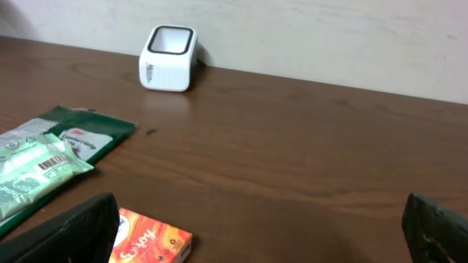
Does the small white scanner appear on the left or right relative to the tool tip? left
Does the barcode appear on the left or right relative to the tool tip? left
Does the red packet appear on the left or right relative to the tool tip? left
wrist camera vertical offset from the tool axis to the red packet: 11.4 cm down
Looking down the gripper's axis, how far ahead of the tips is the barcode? around 17.3 cm
